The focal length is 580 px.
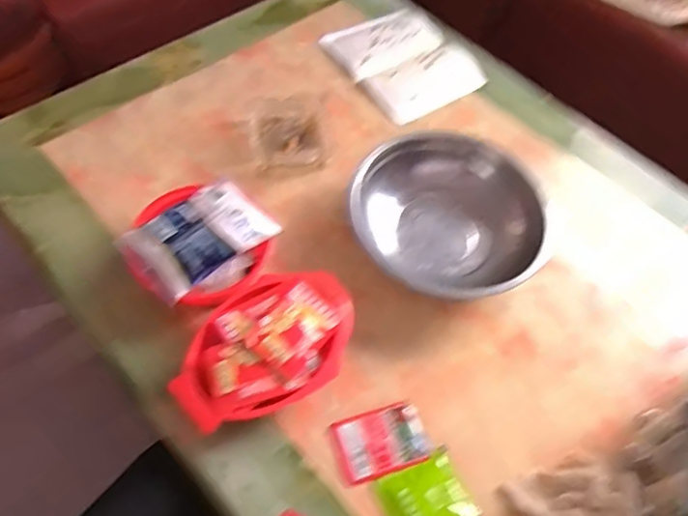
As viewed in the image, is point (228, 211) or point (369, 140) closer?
point (228, 211)

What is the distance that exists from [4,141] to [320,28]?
0.563 m

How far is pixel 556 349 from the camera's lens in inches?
28.31

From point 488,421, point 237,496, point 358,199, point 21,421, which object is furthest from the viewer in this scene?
point 21,421

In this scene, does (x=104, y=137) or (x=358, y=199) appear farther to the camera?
(x=104, y=137)

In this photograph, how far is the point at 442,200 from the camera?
0.832 metres

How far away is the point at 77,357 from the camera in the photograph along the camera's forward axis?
5.627 ft

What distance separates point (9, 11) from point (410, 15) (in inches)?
31.59

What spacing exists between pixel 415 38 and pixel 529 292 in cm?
52.0

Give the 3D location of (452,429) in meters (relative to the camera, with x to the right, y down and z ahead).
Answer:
(0.126, 0.198, 0.670)

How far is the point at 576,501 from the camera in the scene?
587mm

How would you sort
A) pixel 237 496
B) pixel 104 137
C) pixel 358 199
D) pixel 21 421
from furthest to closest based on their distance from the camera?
pixel 21 421, pixel 104 137, pixel 358 199, pixel 237 496

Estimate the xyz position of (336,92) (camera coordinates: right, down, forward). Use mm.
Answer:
(-12, -269, 944)

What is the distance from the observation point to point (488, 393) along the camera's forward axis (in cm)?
69.7

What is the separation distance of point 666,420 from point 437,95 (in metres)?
0.596

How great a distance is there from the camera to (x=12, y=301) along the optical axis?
4.997 ft

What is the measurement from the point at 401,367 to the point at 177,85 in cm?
59.6

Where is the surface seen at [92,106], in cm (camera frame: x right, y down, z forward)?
(-39.4, -23.6, 90.8)

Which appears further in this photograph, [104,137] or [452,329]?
[104,137]

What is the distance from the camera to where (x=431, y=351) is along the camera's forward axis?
717 millimetres

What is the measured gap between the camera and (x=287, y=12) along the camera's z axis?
1.072 meters

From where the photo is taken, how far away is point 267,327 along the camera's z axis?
2.123 ft

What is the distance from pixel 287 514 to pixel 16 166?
2.299 feet
